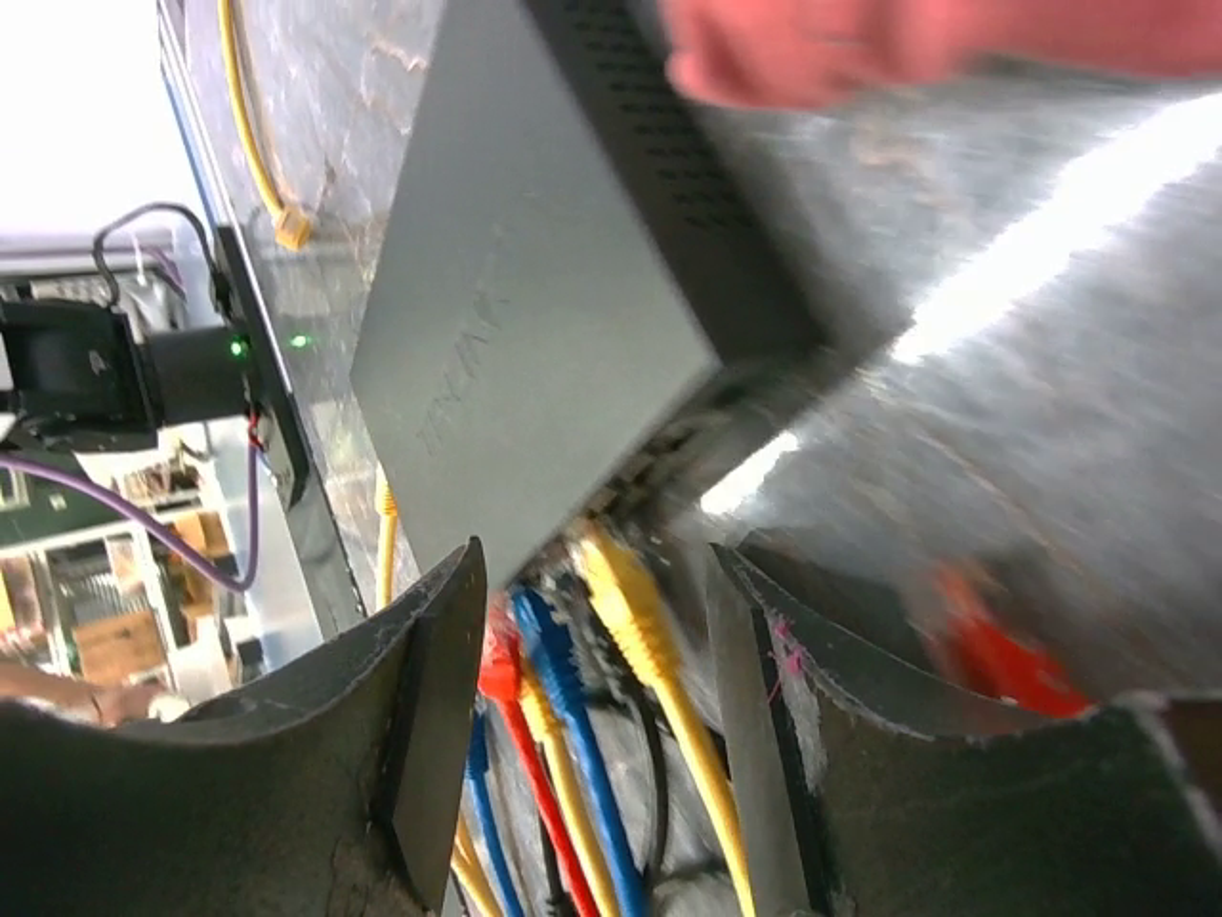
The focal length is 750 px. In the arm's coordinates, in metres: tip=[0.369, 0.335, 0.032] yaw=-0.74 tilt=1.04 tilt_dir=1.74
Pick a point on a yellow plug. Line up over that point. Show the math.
Yellow plug: pixel (623, 585)
Where the gripper would land: (683, 536)
Offset right in the image ≈ -0.005 m
Offset up in the image ≈ -0.010 m
Image right, in the arm's axes = (cos(yaw), sin(yaw)) = (cos(-0.74), sin(-0.74)) = (0.738, -0.674)
Image up, in the arm's axes = (-sin(yaw), cos(yaw)) = (0.674, 0.738)
Move = offset right * image right + offset up * image up = -0.005 * (0.738, -0.674) + (-0.010) * (0.674, 0.738) = (-0.010, -0.004) m
Target = tip + move = (0.369, 0.335) + (-0.010, -0.004) = (0.359, 0.331) m
Distance to move = sqrt((-0.010)^2 + (-0.004)^2) = 0.011 m
Lined up to begin with (within 0.02 m)? 0.011 < 0.02, so yes
